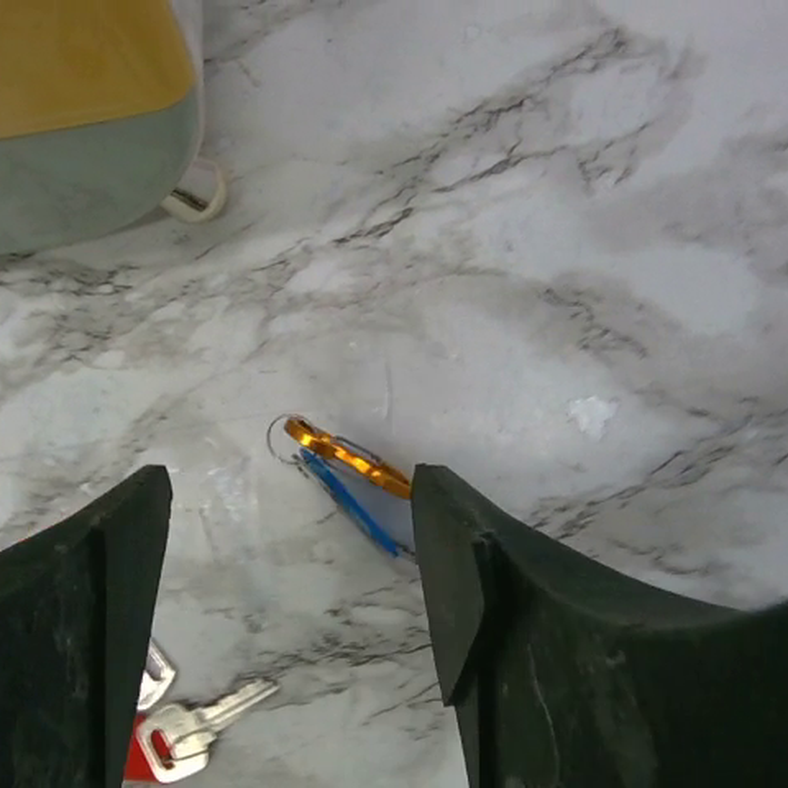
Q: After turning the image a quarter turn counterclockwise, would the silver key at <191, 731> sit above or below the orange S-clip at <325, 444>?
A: below
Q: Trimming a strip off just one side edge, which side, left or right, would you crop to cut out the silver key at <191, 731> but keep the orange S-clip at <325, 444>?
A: left
